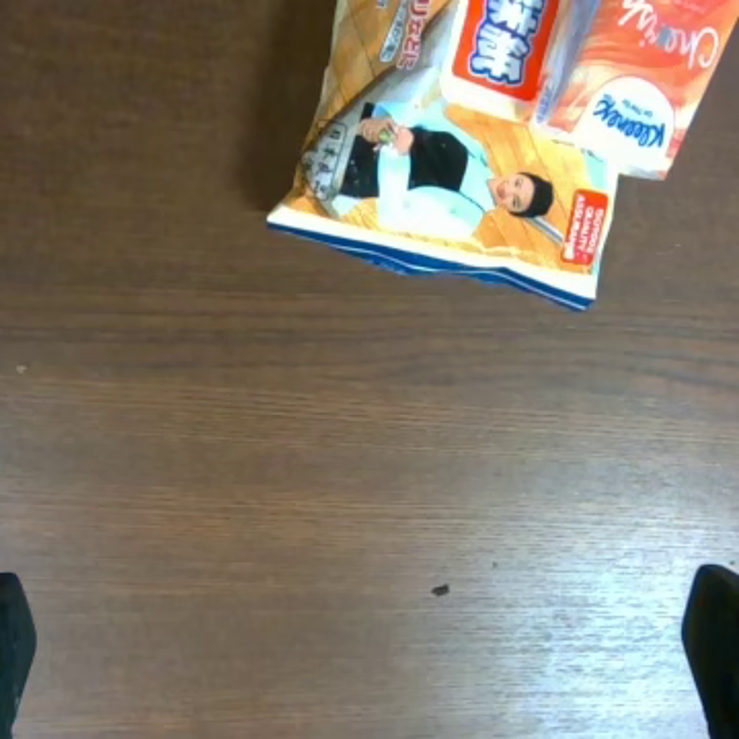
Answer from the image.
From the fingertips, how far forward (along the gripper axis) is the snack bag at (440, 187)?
About 16.1 centimetres.
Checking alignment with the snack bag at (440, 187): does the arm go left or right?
Right.
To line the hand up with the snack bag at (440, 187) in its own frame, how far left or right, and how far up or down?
2.6 centimetres right, then 2.8 centimetres up.
